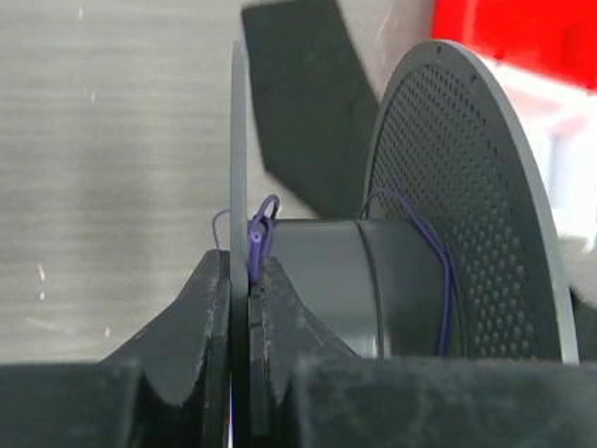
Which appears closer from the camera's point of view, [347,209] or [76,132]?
[76,132]

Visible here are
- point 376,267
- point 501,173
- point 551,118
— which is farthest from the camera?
point 551,118

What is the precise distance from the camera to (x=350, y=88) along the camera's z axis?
53.9cm

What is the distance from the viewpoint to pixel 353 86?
1.770ft

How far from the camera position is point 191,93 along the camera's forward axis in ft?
1.660

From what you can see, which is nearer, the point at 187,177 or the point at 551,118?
the point at 187,177

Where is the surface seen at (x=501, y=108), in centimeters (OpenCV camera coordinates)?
(4.9, -2.8, 15.1)

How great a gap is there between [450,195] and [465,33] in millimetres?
368

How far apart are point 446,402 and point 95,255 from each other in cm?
46.2

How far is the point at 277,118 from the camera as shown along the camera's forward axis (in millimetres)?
519

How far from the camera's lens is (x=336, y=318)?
0.179 m

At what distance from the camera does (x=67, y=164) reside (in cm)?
46.6

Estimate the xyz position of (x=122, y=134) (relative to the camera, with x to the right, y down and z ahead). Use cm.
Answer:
(-14.3, -7.2, 48.3)

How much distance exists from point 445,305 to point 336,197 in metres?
0.341

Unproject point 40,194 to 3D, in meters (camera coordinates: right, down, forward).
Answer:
(-0.200, -0.023, 0.457)

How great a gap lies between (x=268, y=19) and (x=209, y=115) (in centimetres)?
10.3

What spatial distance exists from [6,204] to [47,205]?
3.0cm

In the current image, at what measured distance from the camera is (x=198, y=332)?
0.300ft

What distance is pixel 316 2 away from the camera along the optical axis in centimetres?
53.6

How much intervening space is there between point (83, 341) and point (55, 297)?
0.129 feet

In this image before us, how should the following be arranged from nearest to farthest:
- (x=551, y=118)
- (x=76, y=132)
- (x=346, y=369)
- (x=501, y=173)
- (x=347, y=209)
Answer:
1. (x=346, y=369)
2. (x=501, y=173)
3. (x=76, y=132)
4. (x=347, y=209)
5. (x=551, y=118)

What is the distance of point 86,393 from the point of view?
0.032 metres

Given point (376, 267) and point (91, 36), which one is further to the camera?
point (91, 36)
